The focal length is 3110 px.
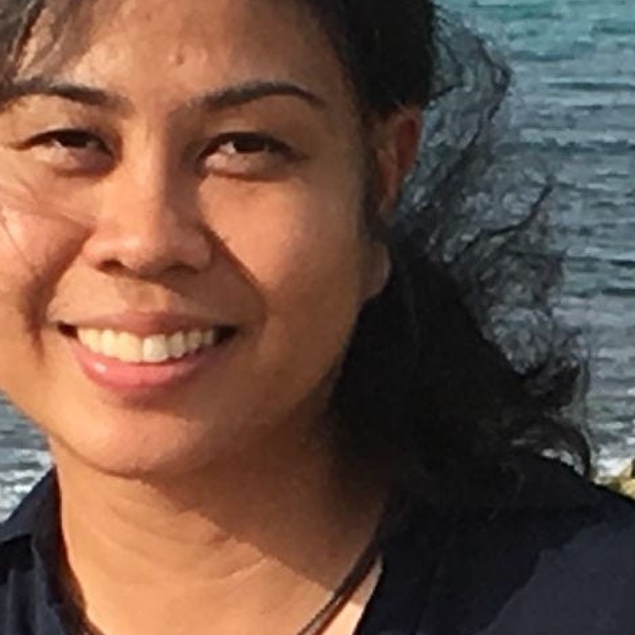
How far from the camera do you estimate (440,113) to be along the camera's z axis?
126 inches

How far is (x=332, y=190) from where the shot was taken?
8.83 feet

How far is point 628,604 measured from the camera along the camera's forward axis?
9.12ft

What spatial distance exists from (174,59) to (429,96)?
366mm

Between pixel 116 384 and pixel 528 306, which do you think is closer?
pixel 116 384

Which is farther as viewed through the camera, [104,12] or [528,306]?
[528,306]

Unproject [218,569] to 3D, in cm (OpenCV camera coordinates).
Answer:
(-9, 24, 291)

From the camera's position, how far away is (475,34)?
3.29 meters

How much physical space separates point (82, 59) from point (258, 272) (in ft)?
0.79

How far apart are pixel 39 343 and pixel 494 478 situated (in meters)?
0.47

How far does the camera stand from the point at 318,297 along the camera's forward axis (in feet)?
8.78

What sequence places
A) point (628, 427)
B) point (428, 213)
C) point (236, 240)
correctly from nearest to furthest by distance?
point (236, 240)
point (428, 213)
point (628, 427)

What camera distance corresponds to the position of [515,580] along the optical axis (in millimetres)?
2841

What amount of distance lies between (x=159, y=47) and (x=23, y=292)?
0.25 meters

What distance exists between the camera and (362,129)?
2756mm

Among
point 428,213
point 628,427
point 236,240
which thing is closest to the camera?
point 236,240

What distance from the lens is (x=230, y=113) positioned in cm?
263

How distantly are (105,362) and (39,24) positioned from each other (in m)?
0.30

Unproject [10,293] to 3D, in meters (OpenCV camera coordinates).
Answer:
(-0.27, -0.02, 2.72)

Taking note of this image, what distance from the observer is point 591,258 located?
14.8 meters

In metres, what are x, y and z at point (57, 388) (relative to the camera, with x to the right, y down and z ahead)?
(-0.23, 0.06, 2.75)

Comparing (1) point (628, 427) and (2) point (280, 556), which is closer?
(2) point (280, 556)

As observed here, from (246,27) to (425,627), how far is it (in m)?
0.58
